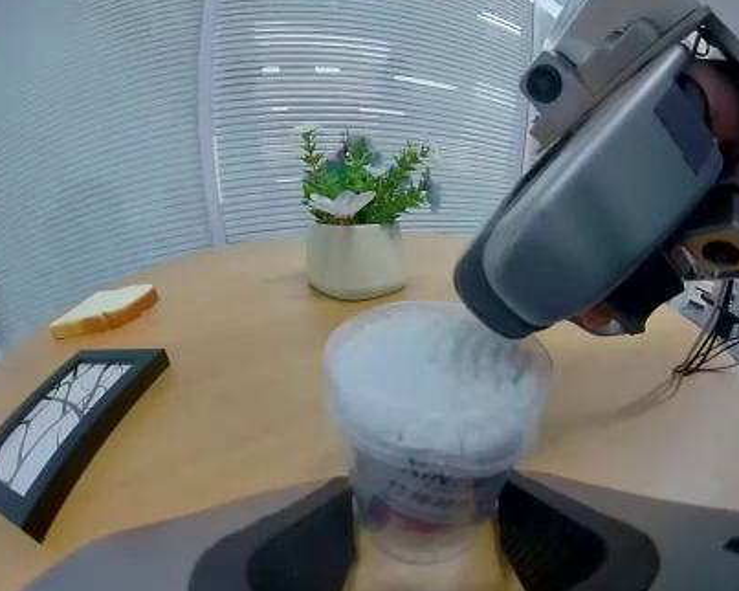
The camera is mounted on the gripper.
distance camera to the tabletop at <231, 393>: 6.6 in.
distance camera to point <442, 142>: 34.5 in.
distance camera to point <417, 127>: 33.2 in.
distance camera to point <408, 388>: 2.3 in.
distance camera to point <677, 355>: 6.4 in.
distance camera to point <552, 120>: 3.9 in.
